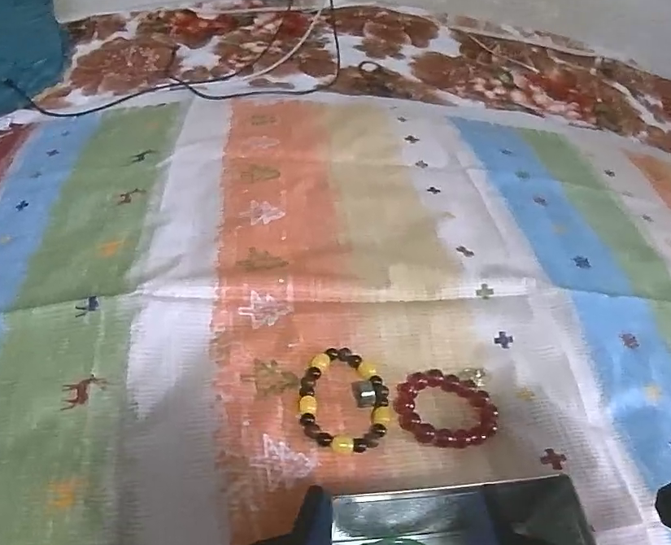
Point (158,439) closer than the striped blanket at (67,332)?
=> Yes
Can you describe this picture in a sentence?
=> Two beaded bracelets lie on a colorful striped cloth, with a shiny metallic object at the bottom edge and floral fabric and cables at the back.
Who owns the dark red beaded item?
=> I can't tell who owns it from a photo.
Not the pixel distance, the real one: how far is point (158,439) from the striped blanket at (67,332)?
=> 13.0cm
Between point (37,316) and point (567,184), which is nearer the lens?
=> Point (37,316)
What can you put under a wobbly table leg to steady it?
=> A folded piece of cardboard
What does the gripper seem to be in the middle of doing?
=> Possibly moving bracelets or a metallic container
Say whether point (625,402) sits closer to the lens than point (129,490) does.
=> No
